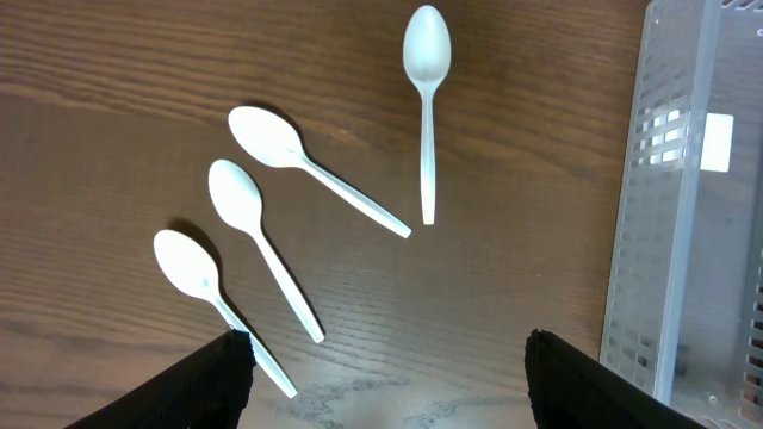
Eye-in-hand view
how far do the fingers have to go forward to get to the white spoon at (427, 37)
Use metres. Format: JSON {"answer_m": 0.257}
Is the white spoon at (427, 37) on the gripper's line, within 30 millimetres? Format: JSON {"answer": false}
